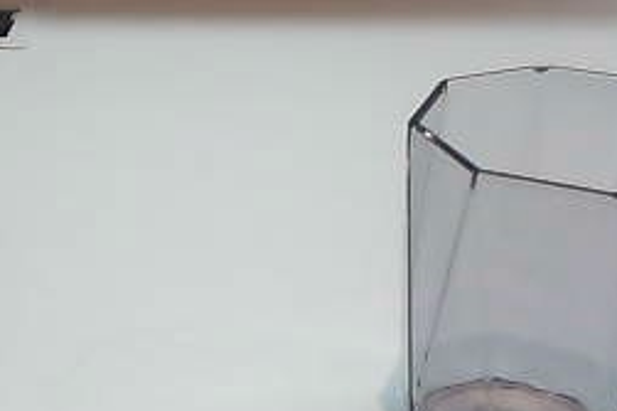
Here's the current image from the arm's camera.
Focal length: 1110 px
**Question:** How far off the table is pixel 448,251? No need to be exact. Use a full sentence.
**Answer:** Relative to the table, the height of pixel 448,251 is 78 mm.

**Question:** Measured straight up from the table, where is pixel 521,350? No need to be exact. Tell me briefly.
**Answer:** Measured up from the table, pixel 521,350 is at 54 mm.

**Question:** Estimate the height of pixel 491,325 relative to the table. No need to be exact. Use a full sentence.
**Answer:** Relative to the table, the height of pixel 491,325 is 60 mm.

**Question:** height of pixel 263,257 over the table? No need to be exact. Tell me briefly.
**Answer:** Measured up from the table, pixel 263,257 is at 0 mm.

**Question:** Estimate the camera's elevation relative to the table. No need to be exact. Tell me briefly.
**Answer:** The lens's height over the table is 220 mm.

